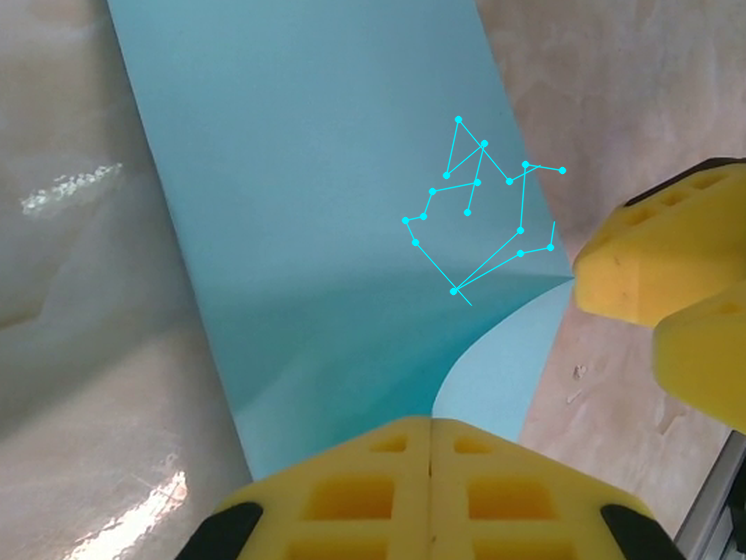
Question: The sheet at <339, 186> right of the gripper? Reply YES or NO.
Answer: NO

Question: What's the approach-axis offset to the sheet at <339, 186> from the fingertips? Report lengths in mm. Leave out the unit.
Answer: 64

